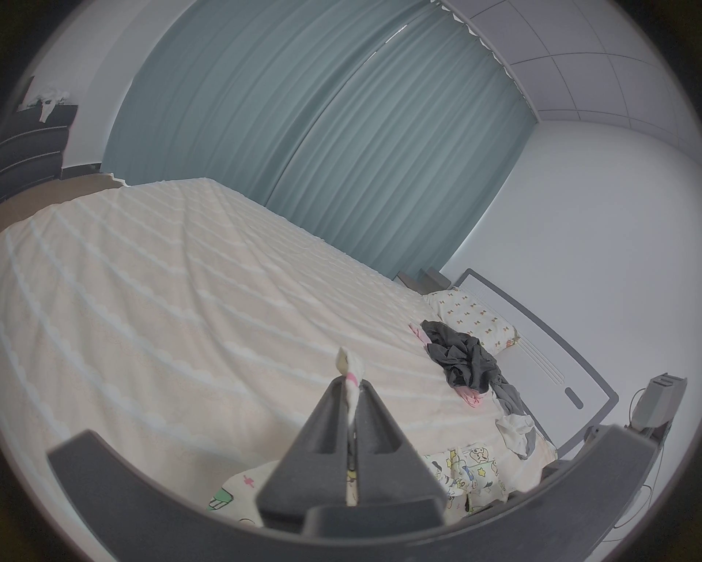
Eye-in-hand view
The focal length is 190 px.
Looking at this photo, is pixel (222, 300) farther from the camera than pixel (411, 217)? nope
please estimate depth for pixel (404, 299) approximately 107.6 centimeters
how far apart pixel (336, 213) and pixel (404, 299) approximately 80.8 centimeters
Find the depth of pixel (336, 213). approximately 138.2 centimeters
